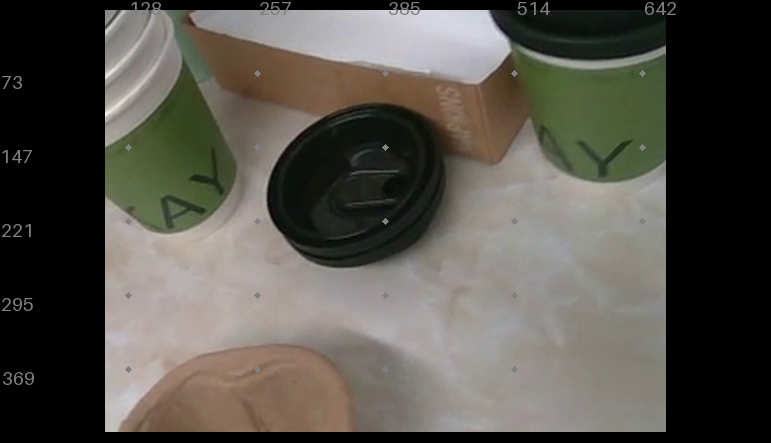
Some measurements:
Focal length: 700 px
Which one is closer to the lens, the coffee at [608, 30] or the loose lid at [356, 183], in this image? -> the coffee
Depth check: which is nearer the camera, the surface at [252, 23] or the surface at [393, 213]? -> the surface at [393, 213]
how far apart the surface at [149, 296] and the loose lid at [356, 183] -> 132 millimeters
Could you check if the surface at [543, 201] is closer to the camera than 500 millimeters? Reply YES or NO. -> YES
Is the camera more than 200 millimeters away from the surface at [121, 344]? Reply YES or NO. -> YES
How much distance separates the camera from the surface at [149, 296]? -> 378 millimeters
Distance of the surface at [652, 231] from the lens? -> 322 millimeters
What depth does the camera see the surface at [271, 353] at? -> 286 millimeters
